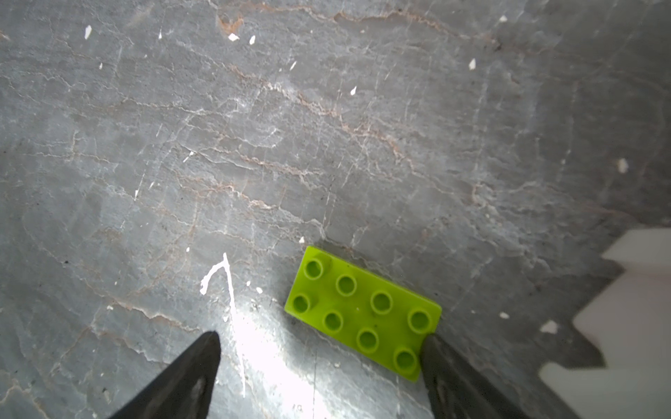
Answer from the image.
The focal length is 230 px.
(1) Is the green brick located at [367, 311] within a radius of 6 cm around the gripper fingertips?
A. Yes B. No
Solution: A
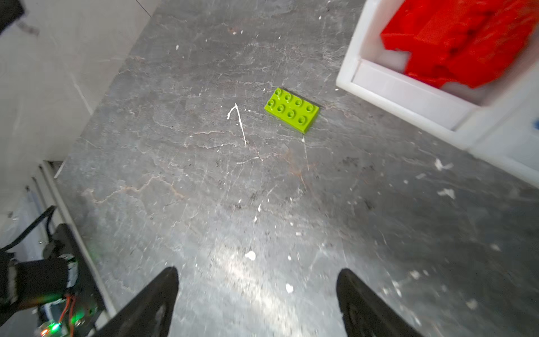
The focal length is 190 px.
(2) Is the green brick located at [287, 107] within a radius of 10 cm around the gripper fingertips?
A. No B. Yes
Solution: A
